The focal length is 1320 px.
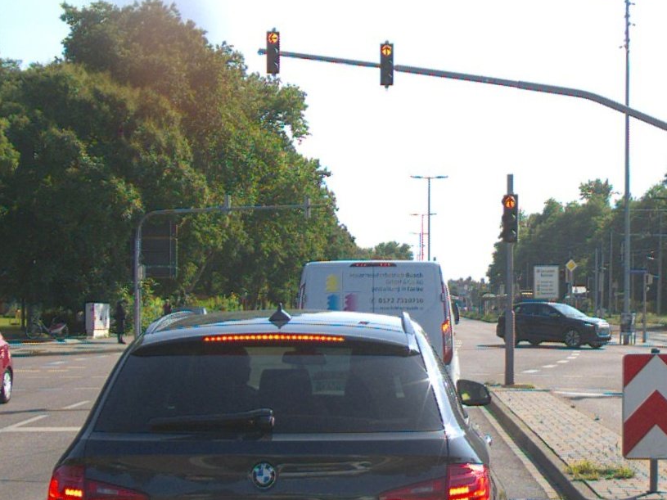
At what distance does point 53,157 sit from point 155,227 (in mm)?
9847

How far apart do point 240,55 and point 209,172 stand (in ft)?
24.1

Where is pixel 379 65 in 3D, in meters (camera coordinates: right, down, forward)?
(0.94, -3.58, 27.04)

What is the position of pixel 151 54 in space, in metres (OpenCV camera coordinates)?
(-9.25, -9.50, 68.48)

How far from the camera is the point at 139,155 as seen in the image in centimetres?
5767

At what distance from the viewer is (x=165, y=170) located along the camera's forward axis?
5934 cm

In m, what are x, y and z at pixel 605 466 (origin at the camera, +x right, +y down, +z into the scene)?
(2.34, 1.77, 11.23)

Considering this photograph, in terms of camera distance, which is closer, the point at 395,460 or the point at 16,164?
the point at 395,460

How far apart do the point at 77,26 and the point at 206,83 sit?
7476 millimetres

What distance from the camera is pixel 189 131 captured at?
66636 mm

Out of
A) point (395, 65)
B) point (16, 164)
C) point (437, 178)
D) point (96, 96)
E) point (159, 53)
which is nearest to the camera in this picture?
point (395, 65)

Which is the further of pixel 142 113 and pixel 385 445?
pixel 142 113

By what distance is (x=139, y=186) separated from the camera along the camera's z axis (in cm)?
6107

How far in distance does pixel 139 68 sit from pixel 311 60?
125 feet

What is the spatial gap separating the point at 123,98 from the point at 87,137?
2280 mm

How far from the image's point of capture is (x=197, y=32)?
68.4 meters

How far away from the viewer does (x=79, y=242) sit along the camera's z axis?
5914cm

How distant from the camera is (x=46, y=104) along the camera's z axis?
58.9 m

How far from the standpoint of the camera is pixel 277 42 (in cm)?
2682

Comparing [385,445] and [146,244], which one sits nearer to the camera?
[385,445]

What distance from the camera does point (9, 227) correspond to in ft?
190

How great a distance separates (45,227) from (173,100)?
30.5 ft

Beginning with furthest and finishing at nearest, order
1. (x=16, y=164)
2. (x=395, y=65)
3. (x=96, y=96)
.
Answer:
(x=96, y=96) → (x=16, y=164) → (x=395, y=65)
